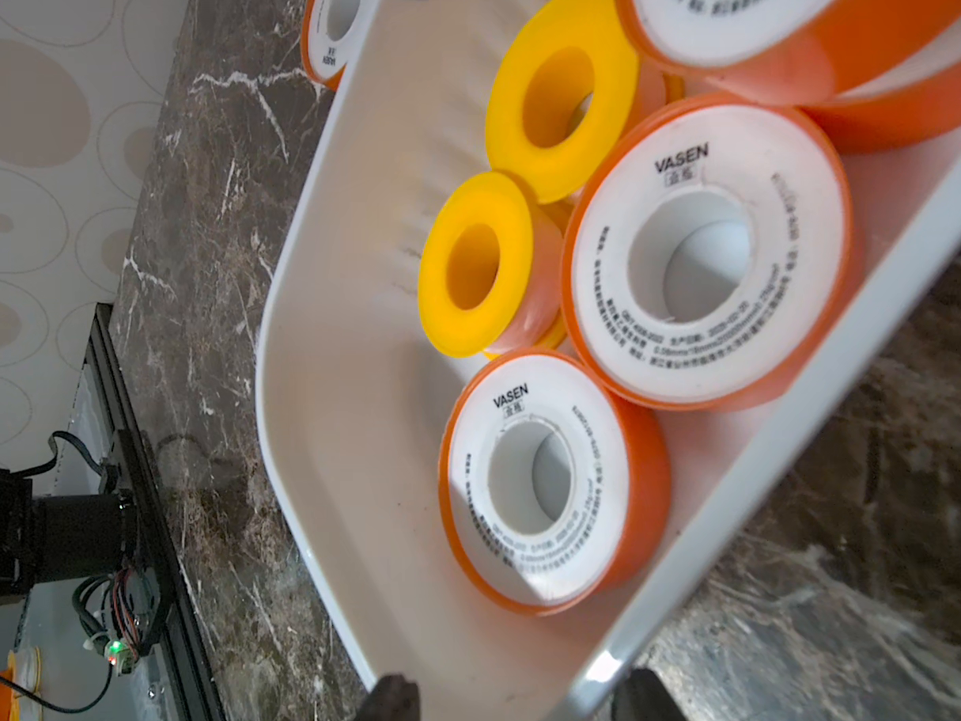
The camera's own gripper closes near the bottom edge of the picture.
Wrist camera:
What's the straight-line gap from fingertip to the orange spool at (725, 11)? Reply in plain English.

Distance from the claw tips to the orange spool at (725, 11) is estimated at 12.4 cm.

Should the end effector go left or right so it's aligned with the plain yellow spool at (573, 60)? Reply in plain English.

The plain yellow spool at (573, 60) is positioned to the gripper's right.

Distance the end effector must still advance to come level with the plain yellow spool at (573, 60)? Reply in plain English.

The forward distance from the fingertips along the tool axis to the plain yellow spool at (573, 60) is 12.1 cm.

